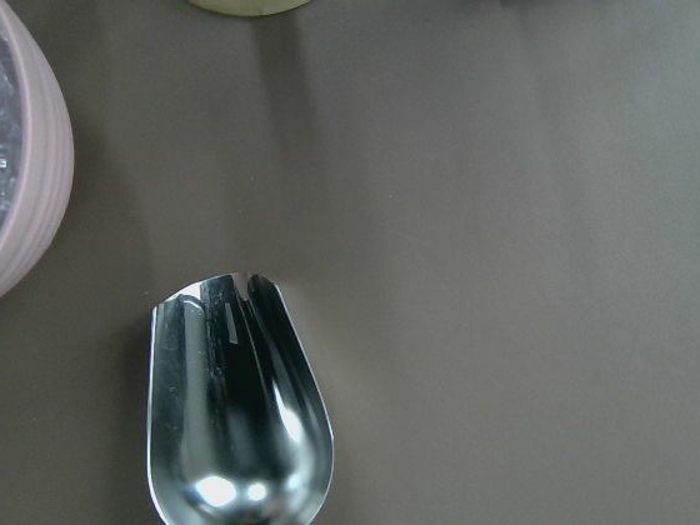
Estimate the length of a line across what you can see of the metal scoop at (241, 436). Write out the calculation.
True span ≈ 9.7 cm
Edges: (148, 436), (331, 436)
Apparent span = 331 - 148 = 183 px
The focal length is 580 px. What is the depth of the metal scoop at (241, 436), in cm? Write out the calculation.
Depth = focal length × true span / apparent span = 580 × 9.7 / 183 = 30.7 cm
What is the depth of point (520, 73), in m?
0.33
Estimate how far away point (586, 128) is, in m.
0.33
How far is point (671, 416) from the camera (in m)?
0.34
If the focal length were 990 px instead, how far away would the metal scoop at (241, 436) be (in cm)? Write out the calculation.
Depth = focal length × true span / apparent span = 990 × 9.7 / 183 = 52.5 cm
